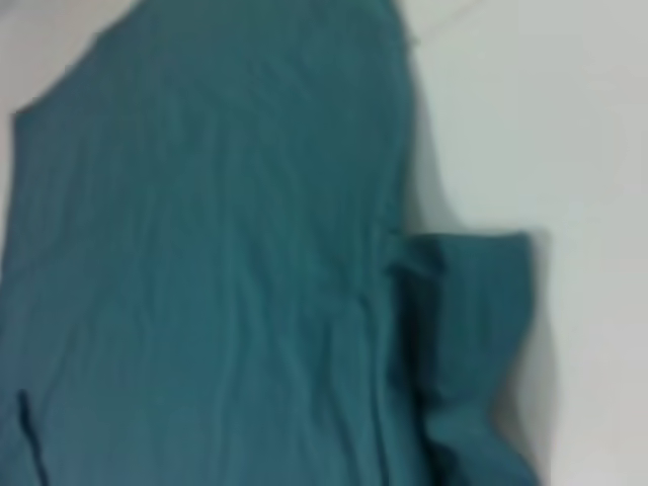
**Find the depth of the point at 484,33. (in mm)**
350

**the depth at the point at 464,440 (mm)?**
274

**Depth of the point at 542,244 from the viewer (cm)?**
28.6

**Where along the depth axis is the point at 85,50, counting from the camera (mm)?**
729

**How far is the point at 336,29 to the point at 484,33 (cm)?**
12.4

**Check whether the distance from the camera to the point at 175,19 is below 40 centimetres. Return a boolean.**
False

